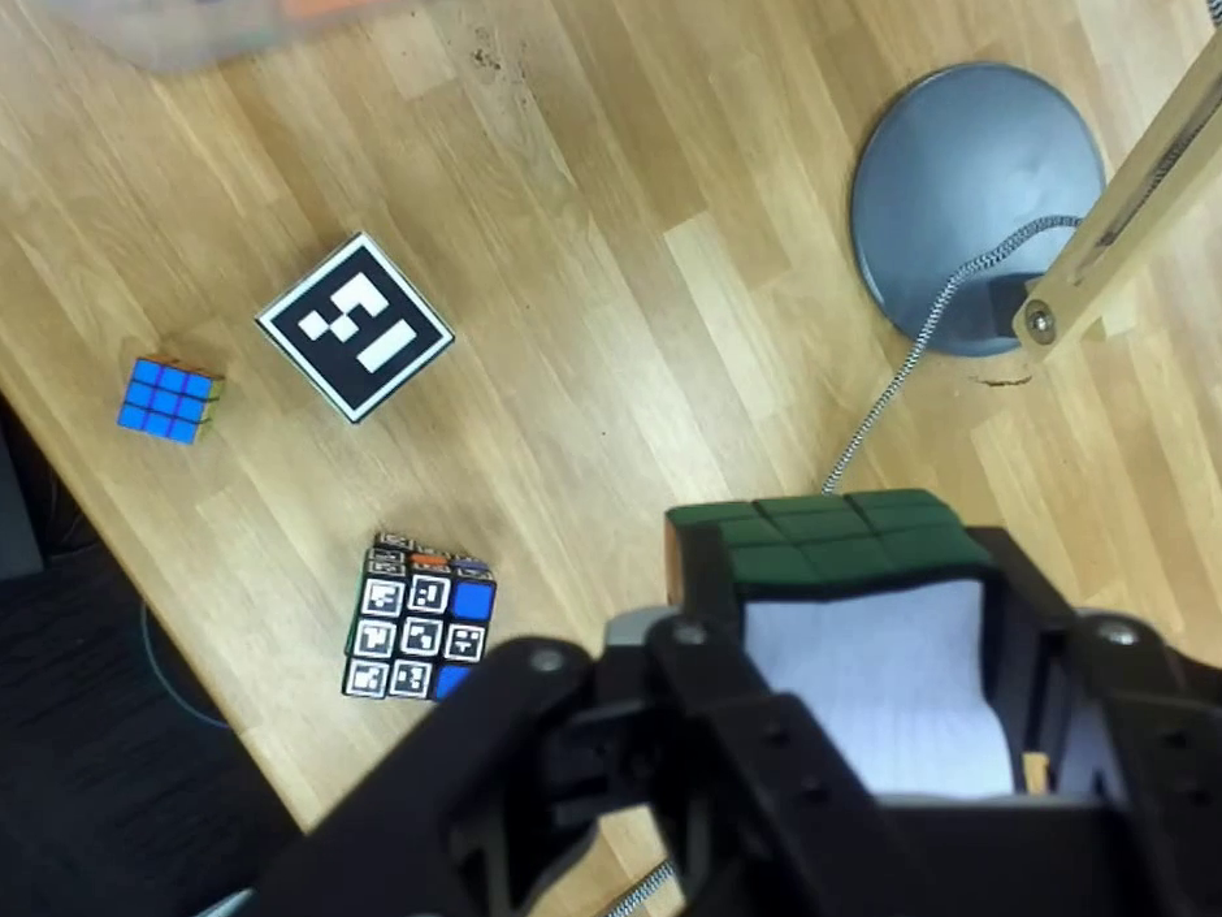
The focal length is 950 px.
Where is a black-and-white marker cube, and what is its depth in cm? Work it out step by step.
Position in the image: (355, 327)
Edges: (309, 273), (402, 384)
Size in the image = √((402 - 309)² + (384 - 273)²) = 145 px
True size ≈ 5.5 cm
Distance from the camera = focal length × true size / size in the image = 950 × 5.5 / 145 = 36.0 cm
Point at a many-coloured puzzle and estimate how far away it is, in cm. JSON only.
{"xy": [424, 587], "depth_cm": 40.2}
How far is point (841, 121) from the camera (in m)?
0.474
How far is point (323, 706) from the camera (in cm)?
45.5
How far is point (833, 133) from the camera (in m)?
0.474
